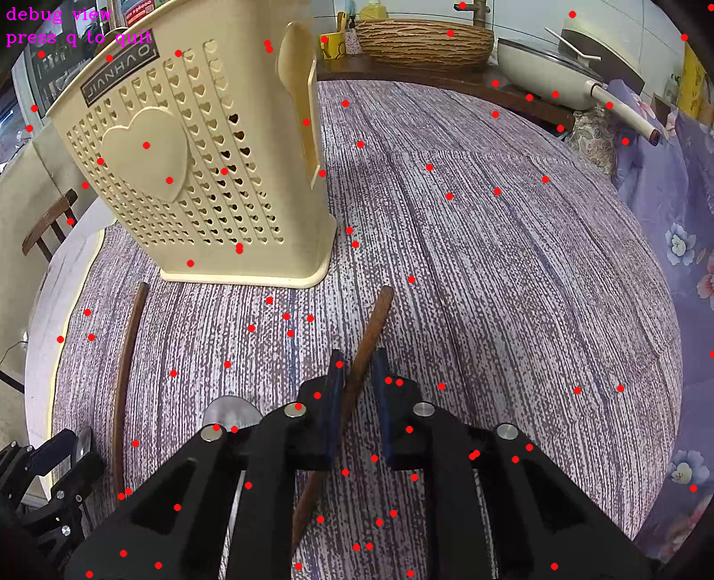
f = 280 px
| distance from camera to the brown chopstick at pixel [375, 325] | 138 millimeters. |
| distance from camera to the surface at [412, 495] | 92 millimeters. |
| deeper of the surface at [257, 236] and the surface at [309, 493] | The surface at [257, 236]. |
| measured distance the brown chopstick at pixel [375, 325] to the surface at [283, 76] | 118 millimeters. |
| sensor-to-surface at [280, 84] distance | 70 millimeters. |
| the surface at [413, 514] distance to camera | 87 millimeters. |
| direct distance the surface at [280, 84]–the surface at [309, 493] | 158 millimeters. |
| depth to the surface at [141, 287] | 160 millimeters. |
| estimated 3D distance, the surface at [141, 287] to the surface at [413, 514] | 224 millimeters. |
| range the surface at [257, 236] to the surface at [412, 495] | 140 millimeters. |
